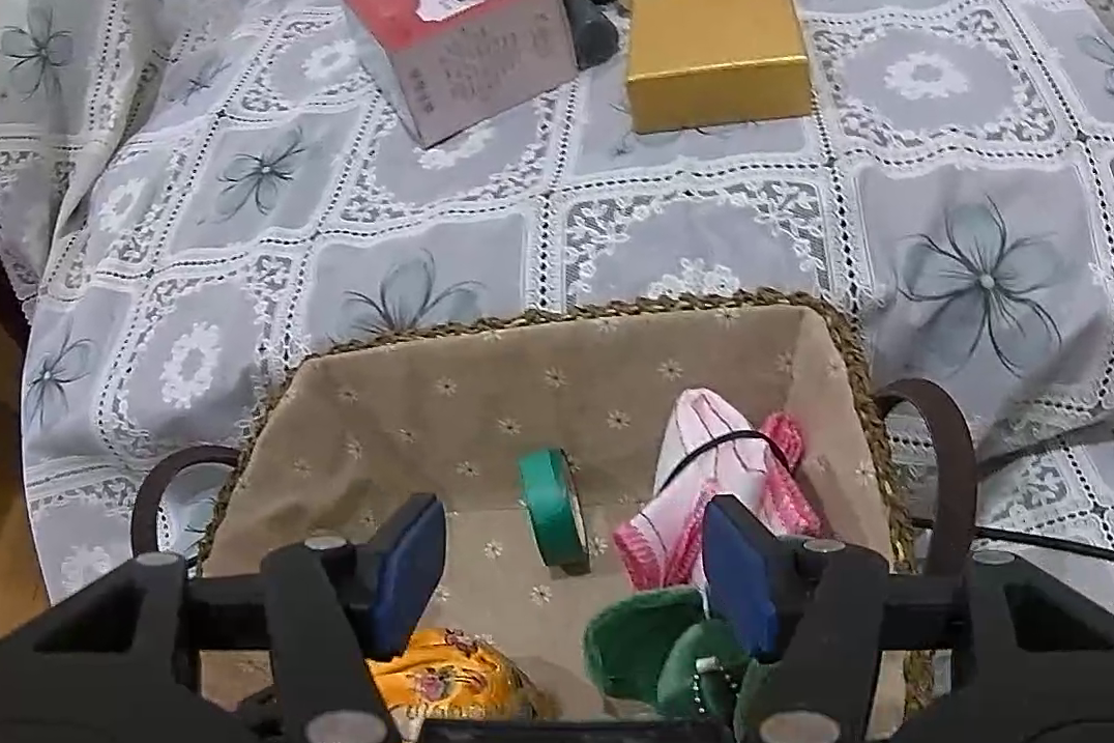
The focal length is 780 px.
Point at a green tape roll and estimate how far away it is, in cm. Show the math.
Position in the image: (544, 474)
Endpoints: (537, 452), (568, 572)
Size in pixels = √((568 − 537)² + (572 − 452)²) = 124 px
Physical size ≈ 5.2 cm
Distance from the camera = focal length × physical size / size in pixels = 780 × 5.2 / 124 = 32.7 cm
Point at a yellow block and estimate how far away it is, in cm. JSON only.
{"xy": [710, 53], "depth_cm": 34.1}
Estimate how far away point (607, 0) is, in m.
0.46
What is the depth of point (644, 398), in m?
0.31
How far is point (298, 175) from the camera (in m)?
0.42
